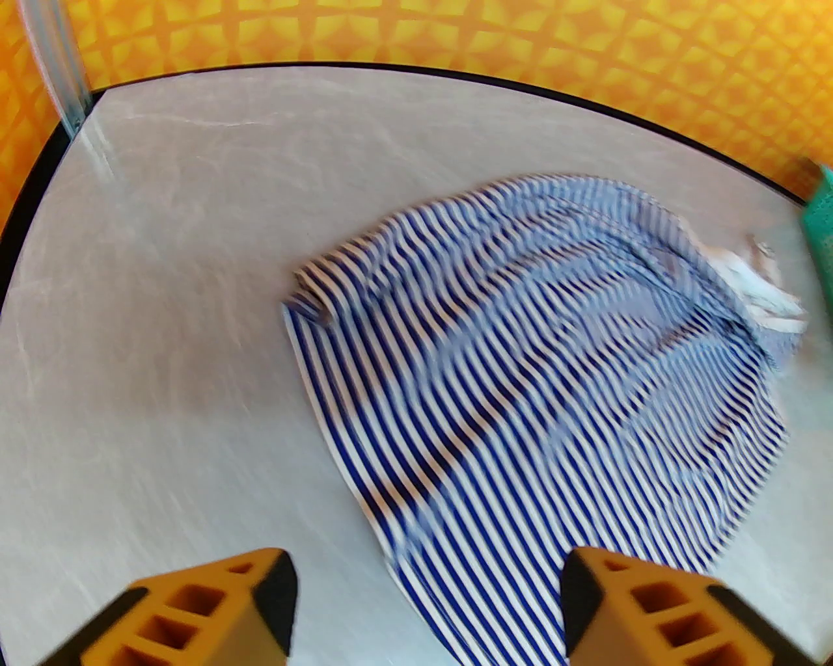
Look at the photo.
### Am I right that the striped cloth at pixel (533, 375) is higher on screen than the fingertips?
Yes.

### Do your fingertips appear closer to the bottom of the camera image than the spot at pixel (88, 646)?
No.

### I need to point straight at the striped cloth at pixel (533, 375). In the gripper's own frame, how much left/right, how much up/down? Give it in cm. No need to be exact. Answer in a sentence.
In the gripper frame, pointing the fingers straight at the striped cloth at pixel (533, 375) calls for a shift of 9 centimetres right and 6 centimetres down.

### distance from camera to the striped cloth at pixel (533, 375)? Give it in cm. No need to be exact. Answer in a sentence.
The striped cloth at pixel (533, 375) lies at roughly 27 centimetres from the camera.

